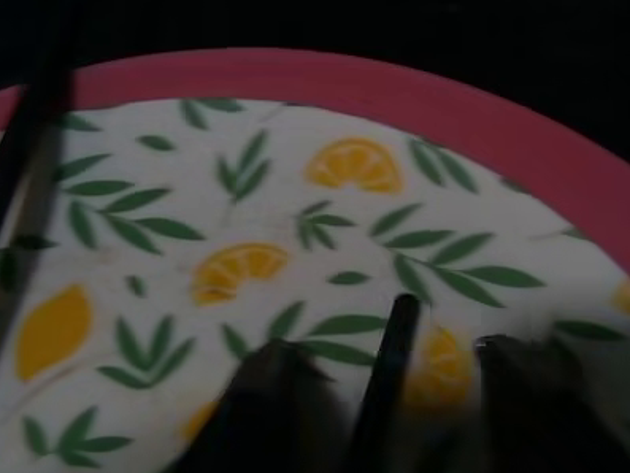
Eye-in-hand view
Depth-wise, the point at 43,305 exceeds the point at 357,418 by 22 millimeters.
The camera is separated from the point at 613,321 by 112 millimeters.
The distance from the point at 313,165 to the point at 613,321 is 67 millimeters.
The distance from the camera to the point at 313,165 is 138 millimeters.
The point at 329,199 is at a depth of 134 millimeters.
